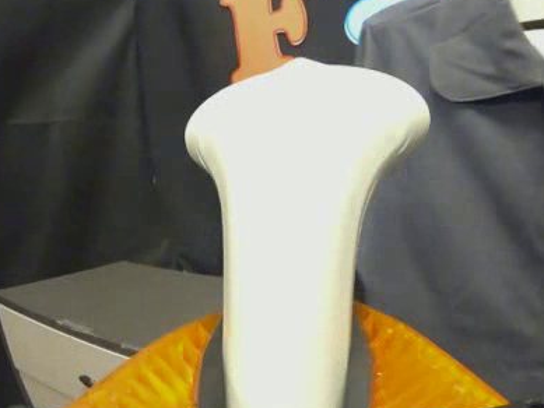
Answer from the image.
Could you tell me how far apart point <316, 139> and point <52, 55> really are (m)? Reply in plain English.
The distance is about 1.130 m.
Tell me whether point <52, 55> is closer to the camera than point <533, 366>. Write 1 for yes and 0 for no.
0
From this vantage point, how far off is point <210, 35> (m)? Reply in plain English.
1.185 m, roughly.
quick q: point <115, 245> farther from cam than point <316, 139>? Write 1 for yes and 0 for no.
1
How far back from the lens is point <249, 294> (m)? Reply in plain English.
Looks like 0.119 m.
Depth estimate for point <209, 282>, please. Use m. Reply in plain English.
I'd say 0.761 m.
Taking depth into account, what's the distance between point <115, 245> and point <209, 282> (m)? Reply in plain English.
approx 0.535 m
